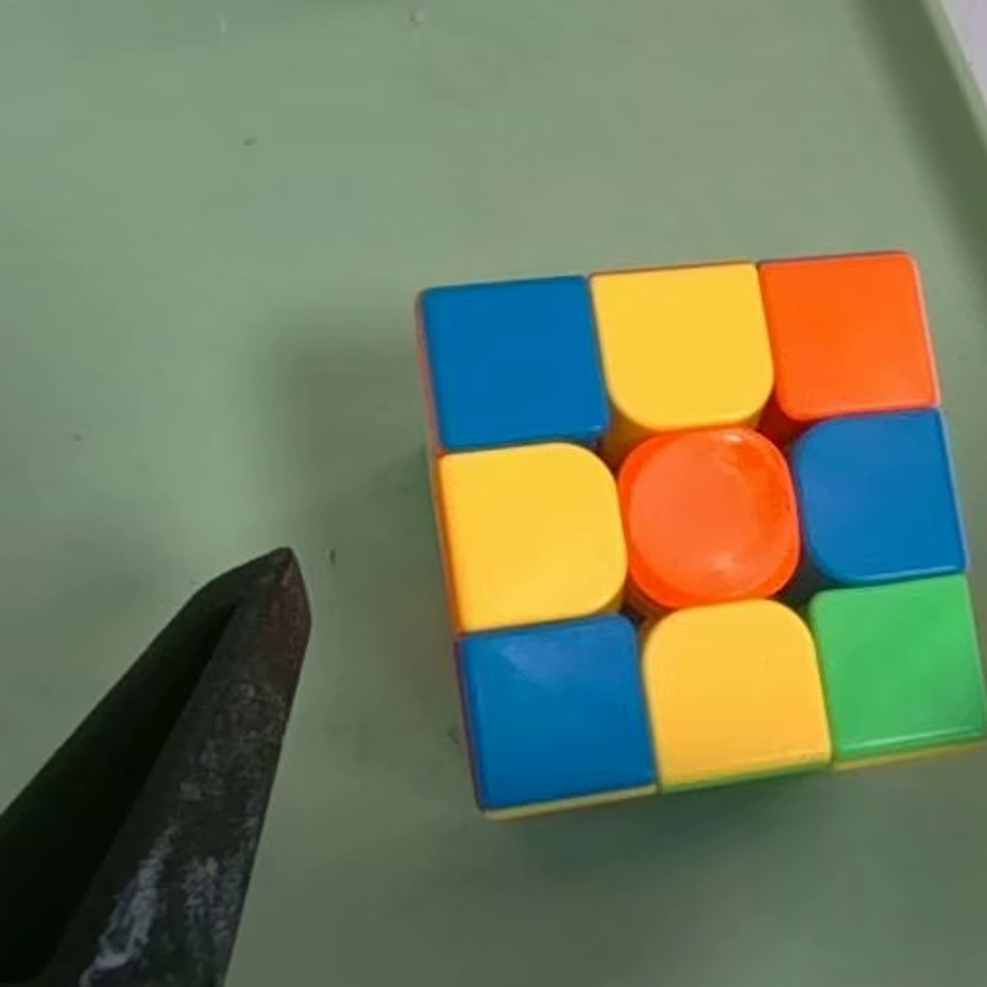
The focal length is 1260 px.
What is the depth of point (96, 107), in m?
0.18
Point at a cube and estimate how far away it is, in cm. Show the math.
Location: (702, 531)
Edge pixels: (443, 556), (955, 483)
Size in pixels = sqrt((955 - 443)^2 + (556 - 483)^2) = 517 px
True size ≈ 5.6 cm
Distance from the camera = focal length * true size / size in pixels = 1260 * 5.6 / 517 = 13.6 cm
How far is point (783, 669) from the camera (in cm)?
13.1
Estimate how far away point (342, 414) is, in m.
0.18
